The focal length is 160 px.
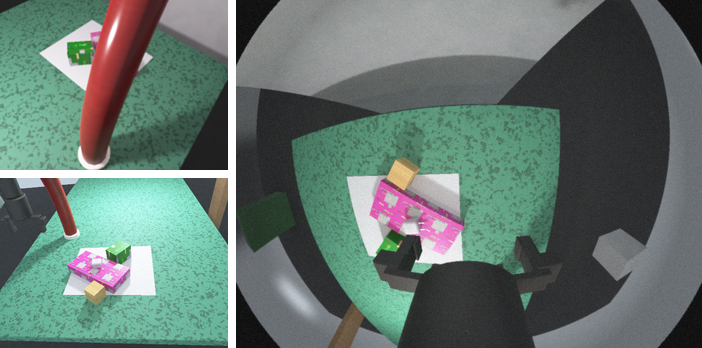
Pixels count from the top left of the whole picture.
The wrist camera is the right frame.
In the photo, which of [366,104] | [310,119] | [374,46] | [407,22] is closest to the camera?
[407,22]

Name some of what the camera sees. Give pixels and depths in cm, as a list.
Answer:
- charger (412, 226): 36.9 cm
- box (416, 207): 38.5 cm
- cube (403, 172): 35.1 cm

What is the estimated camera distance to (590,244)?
5.381 feet

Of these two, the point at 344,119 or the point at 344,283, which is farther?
the point at 344,119

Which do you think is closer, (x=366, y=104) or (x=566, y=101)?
(x=366, y=104)

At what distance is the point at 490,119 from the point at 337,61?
0.532 meters

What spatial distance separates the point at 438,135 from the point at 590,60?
2.066 metres

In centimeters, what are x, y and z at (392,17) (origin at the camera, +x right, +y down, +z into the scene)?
(-17.1, -35.1, 20.1)

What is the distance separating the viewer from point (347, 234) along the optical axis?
0.449 meters

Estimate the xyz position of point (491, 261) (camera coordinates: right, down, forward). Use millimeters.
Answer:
(75, 297, 478)

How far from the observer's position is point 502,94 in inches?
37.49

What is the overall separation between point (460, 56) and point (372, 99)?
25.77 inches

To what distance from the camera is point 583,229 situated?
156.7cm

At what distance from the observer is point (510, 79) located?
676 millimetres

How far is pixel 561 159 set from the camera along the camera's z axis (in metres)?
1.371

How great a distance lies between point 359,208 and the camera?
42.5 centimetres

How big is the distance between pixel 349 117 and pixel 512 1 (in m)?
1.673

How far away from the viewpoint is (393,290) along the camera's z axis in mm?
515
